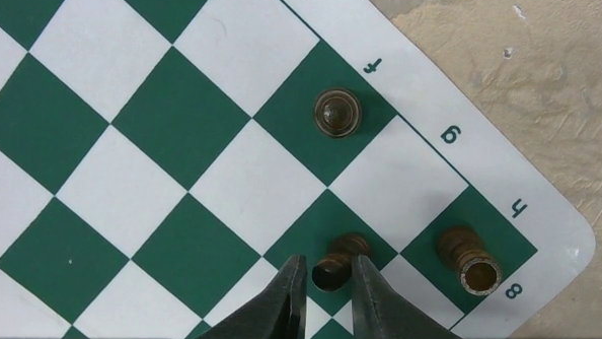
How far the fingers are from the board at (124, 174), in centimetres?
8.4 centimetres
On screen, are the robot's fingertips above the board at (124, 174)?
no
